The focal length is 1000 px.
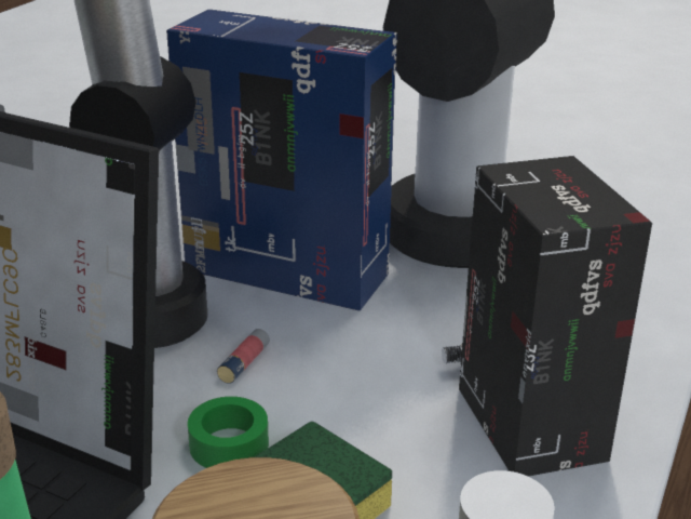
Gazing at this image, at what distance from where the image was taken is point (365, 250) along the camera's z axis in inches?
28.99

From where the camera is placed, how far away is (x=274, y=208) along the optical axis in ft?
2.433

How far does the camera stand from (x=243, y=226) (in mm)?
761

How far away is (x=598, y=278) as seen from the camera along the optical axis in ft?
1.762

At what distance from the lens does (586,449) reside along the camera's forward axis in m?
0.597

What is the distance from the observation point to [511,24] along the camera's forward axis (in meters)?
0.727

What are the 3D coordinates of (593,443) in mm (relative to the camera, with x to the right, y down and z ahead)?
(147, 109, 597)

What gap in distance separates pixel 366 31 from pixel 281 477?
39.4 centimetres

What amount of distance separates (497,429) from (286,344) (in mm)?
176

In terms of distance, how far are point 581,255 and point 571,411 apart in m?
0.104

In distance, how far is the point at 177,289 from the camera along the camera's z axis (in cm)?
71.2

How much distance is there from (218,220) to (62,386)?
0.753 feet

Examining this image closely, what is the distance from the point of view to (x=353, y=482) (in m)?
0.550

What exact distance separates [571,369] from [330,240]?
23.2cm

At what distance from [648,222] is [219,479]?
0.879ft

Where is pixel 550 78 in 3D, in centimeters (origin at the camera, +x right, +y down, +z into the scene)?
(24.8, -22.0, 122.1)

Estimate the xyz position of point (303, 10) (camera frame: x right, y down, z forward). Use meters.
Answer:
(-0.062, -0.368, 1.479)

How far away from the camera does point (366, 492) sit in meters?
0.545
